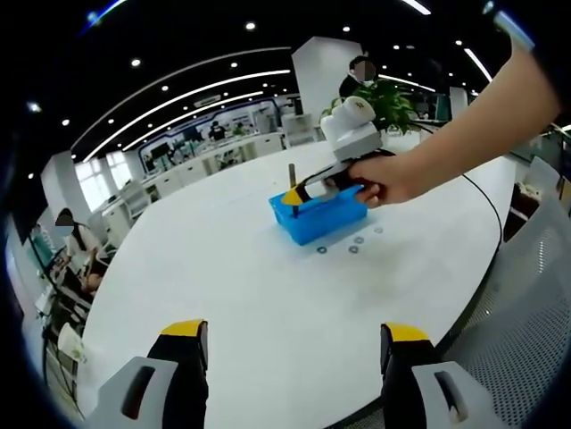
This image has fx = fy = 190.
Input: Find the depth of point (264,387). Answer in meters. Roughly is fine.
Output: about 0.14 meters
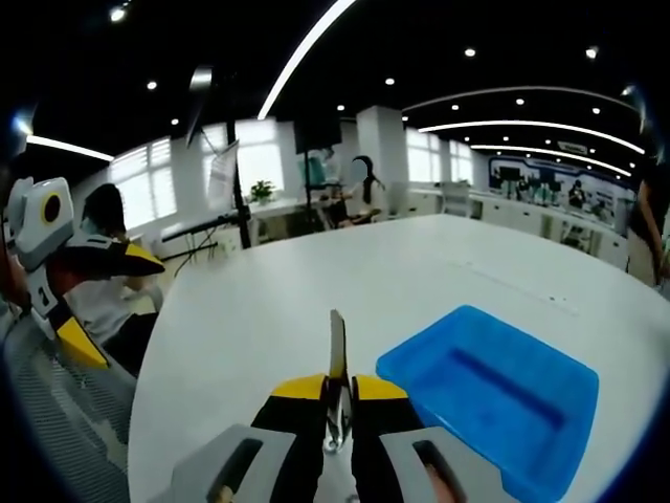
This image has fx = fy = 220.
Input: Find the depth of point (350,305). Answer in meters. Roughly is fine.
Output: about 0.31 meters
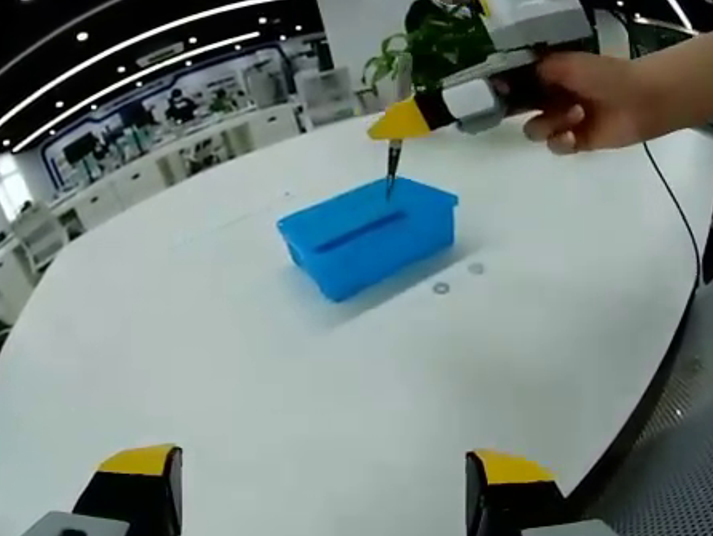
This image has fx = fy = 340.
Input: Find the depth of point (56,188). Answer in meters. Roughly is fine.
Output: about 3.77 meters
